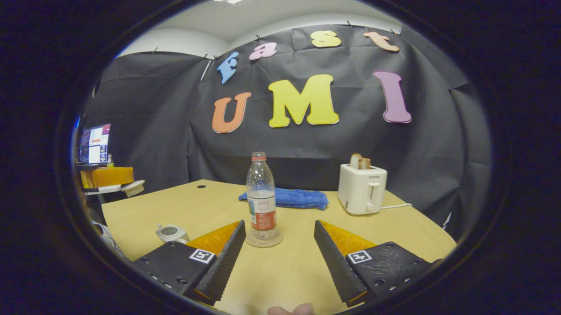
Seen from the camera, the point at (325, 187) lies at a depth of 25.3 in.
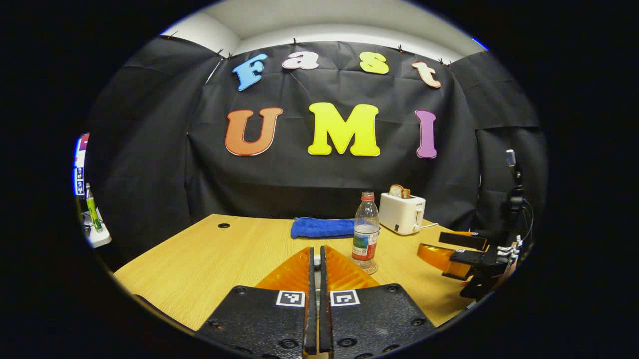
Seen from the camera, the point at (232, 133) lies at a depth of 28.1 in.
